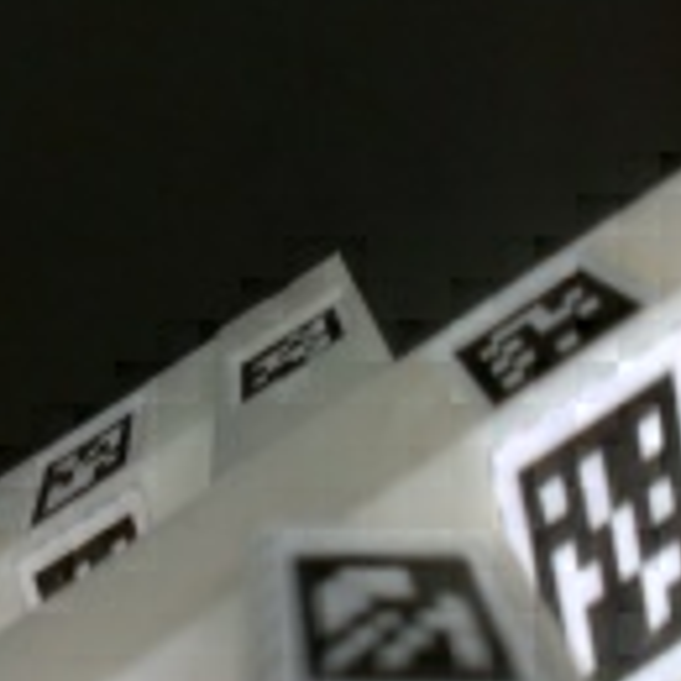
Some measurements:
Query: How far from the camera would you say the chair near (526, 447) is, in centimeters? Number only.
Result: 10.8
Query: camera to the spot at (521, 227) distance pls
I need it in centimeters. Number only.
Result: 20.7
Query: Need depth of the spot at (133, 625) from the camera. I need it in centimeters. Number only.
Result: 11.1
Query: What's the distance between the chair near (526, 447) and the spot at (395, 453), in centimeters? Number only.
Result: 1.7
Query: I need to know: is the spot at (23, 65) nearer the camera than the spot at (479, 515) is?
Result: no
